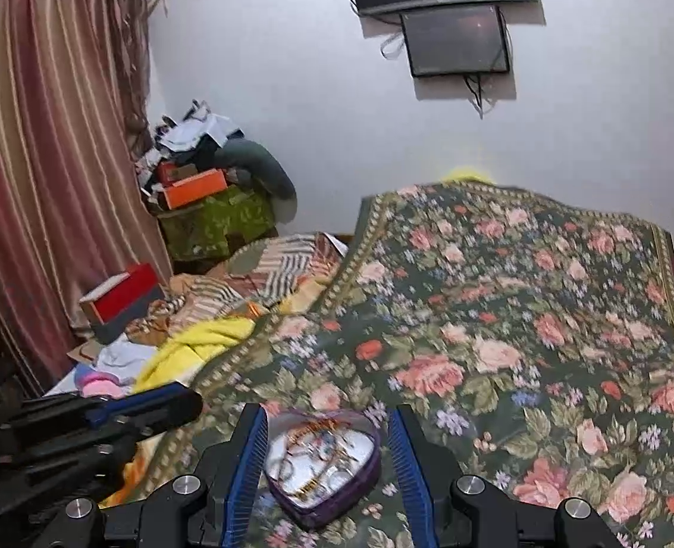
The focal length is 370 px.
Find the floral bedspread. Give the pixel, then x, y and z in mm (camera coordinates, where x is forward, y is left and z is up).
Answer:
[542,360], at (342, -222, -85)

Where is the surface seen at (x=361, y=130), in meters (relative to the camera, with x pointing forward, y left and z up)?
(1.599, -0.117, 0.663)

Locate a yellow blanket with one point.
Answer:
(210,343)

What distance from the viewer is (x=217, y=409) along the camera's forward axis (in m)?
0.360

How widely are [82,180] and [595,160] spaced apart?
2320 mm

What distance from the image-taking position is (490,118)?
4.338 ft

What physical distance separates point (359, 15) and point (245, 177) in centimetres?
94.3

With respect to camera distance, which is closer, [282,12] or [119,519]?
[119,519]

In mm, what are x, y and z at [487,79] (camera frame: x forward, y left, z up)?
(1248, -602, 801)

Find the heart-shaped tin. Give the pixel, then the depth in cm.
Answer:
[324,467], 25.9 cm

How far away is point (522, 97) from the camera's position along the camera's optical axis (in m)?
1.217

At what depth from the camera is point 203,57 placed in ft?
5.654

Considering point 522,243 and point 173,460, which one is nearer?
point 173,460

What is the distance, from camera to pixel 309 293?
725 mm

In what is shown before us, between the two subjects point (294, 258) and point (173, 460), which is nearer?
point (173, 460)

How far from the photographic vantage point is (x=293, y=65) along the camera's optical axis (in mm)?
1566

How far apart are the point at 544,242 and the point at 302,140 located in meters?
1.356

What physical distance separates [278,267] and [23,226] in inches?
49.33

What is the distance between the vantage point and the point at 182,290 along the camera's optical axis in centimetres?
104.1

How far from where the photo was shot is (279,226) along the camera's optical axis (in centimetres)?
205.1
